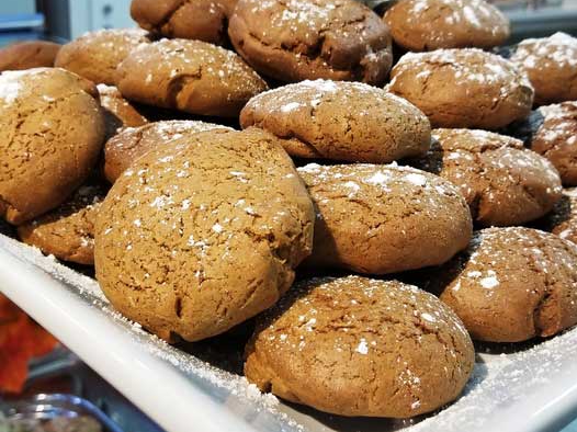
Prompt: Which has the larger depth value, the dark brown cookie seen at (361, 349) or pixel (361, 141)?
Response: Looks like pixel (361, 141).

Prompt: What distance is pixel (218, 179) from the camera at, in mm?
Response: Roughly 371 mm from the viewpoint.

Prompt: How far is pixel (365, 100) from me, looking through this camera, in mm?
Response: Roughly 415 mm from the viewpoint.

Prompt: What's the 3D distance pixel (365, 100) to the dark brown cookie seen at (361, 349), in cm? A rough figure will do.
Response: Around 11 cm, point to point.

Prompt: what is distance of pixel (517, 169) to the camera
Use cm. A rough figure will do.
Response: Depth: 44 cm.

